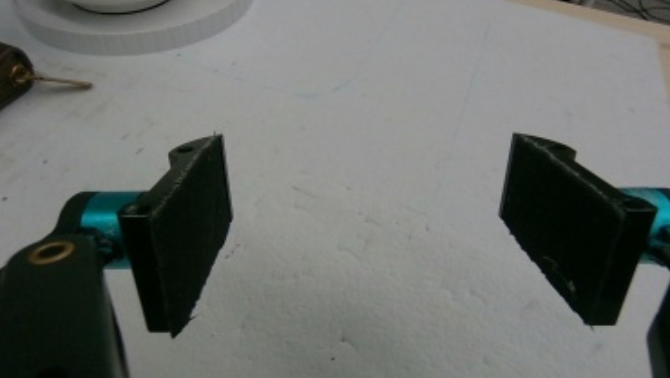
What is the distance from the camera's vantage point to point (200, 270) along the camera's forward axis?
90 millimetres

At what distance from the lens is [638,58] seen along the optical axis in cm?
28.4

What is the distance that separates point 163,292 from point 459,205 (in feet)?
0.480

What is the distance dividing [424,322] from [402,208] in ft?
0.177

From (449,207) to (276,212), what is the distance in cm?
8.2

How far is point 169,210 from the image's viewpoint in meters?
0.077

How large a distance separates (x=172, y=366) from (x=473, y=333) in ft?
0.359

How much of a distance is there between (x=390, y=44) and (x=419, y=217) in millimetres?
150

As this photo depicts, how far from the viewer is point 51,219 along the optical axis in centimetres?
17.2

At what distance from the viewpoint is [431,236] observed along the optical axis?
0.177m

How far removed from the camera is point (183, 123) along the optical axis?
215 millimetres

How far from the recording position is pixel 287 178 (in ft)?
0.635

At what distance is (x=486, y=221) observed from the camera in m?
0.183

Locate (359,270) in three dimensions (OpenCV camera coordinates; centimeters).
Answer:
(1.0, 3.4, 16.4)

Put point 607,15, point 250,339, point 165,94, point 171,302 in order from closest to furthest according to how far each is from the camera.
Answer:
point 171,302 → point 250,339 → point 165,94 → point 607,15

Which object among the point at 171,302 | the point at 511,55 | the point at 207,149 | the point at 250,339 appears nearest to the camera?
the point at 171,302

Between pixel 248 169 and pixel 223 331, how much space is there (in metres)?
0.081

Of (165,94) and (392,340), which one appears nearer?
(392,340)

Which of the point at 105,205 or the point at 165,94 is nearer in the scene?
the point at 105,205

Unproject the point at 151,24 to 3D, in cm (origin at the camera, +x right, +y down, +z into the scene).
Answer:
(-12.0, -10.8, 25.4)

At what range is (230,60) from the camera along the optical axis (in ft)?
0.835

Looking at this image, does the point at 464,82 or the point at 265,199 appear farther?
the point at 464,82

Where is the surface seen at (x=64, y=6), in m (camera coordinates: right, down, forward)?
(-0.184, -0.124, 0.262)
